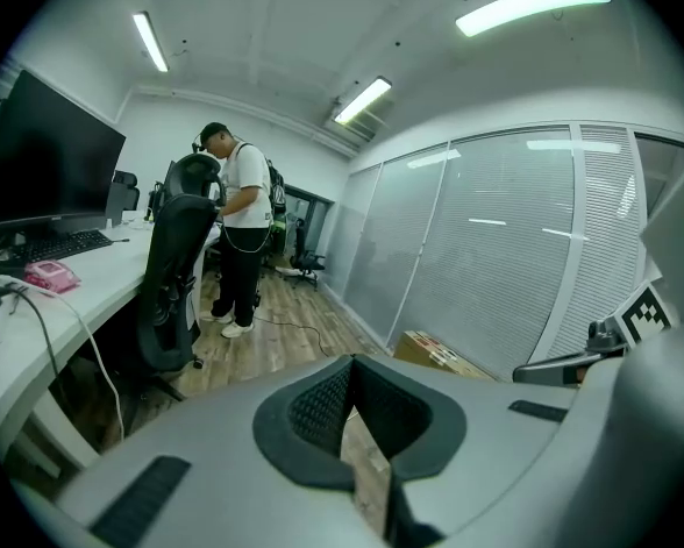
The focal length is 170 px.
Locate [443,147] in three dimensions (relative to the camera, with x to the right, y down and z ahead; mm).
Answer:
(1059, -1347, 1447)

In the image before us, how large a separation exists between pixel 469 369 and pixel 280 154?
3890mm

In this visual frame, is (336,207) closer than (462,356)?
No

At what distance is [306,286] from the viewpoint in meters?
3.013

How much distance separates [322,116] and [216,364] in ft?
13.180

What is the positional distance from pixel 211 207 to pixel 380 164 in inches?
100.87

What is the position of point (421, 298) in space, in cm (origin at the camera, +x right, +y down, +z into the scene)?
(72.6, 22.4, 150.5)

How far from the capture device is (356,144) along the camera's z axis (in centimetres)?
304.2

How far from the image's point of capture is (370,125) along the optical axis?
2.580m

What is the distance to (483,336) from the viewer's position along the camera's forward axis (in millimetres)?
981

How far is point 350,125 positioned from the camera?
100.50 inches

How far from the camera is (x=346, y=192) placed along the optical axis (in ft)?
10.674

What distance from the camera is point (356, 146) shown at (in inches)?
120.68

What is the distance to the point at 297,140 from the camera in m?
2.796

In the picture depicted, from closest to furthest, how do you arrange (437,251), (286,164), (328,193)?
1. (437,251)
2. (286,164)
3. (328,193)

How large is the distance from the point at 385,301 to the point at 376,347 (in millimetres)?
505

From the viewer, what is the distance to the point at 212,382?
31.73 inches

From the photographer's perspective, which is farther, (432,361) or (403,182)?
(403,182)

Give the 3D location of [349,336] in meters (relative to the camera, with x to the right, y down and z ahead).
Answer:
(0.079, 0.682, 1.837)

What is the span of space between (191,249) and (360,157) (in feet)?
10.899

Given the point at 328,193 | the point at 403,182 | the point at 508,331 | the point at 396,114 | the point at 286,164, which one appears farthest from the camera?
the point at 328,193

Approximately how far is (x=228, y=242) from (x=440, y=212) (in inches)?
70.21

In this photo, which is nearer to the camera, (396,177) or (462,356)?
(462,356)
